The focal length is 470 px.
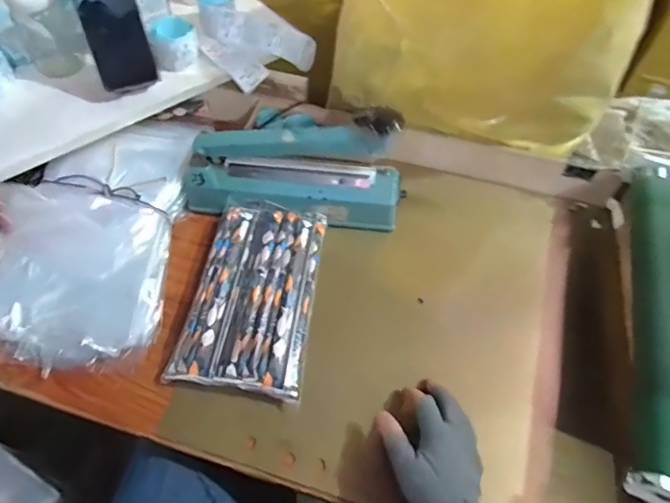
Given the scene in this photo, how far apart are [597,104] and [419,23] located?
0.28 m

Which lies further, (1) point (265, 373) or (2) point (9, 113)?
(2) point (9, 113)

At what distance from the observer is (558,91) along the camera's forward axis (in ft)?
1.96

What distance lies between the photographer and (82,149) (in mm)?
634

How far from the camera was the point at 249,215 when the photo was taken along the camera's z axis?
65.4 centimetres

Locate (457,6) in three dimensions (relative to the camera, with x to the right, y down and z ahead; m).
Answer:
(0.146, -0.295, 0.549)

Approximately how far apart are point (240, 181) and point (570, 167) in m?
0.49

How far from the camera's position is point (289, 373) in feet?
1.82

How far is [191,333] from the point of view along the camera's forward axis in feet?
1.87

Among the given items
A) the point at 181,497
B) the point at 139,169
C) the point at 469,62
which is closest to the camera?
the point at 181,497

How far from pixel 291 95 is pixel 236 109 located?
0.13m

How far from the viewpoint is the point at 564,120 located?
662mm

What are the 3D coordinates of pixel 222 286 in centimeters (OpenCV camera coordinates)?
(-14.5, 4.2, 59.9)

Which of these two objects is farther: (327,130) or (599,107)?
(599,107)

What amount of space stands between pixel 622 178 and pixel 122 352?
0.73 metres

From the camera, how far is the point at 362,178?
64.8 cm

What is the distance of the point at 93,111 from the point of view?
2.081ft

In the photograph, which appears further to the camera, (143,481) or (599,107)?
(599,107)

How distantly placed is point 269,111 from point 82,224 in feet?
1.09

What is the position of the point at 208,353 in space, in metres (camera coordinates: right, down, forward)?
(-0.150, 0.117, 0.558)

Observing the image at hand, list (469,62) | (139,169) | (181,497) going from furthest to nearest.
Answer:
1. (139,169)
2. (469,62)
3. (181,497)

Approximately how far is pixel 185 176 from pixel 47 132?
19.3cm

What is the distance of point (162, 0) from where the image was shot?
2.178ft
